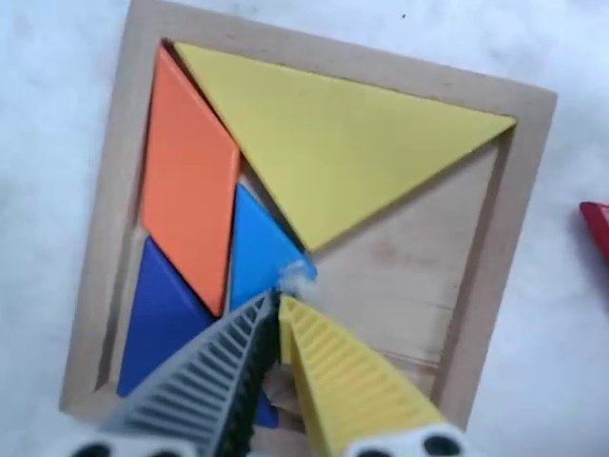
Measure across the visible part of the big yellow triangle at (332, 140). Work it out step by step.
Real size ≈ 4.7 cm
Endpoints: (308, 248), (346, 80)
Size in the image = √((346 - 308)² + (248 - 80)²) = 172 px
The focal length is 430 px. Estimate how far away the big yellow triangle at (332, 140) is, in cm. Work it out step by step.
Distance = focal length · real size / size in the image = 430 · 4.7 / 172 = 11.8 cm
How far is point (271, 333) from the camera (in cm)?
11.7
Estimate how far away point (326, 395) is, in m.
0.09
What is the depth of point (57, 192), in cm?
12.8
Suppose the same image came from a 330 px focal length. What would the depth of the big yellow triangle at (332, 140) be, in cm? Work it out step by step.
Distance = focal length · real size / size in the image = 330 · 4.7 / 172 = 9.0 cm
